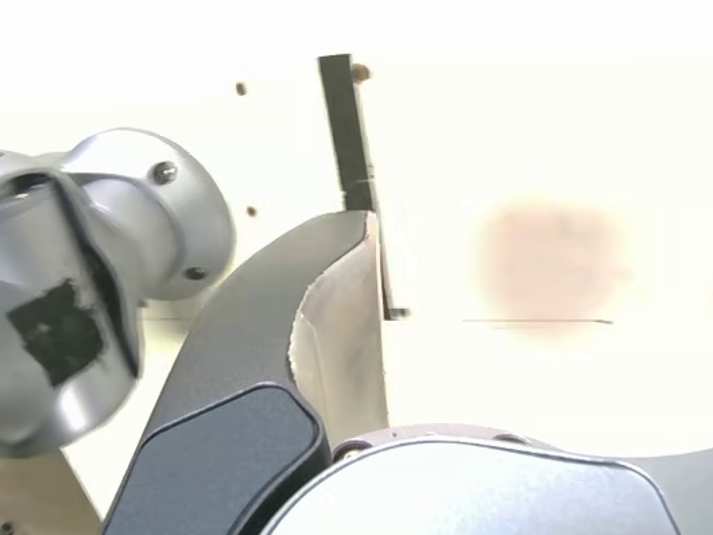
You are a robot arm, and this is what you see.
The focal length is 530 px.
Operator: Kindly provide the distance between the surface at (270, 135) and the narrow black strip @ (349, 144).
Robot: about 4.2cm
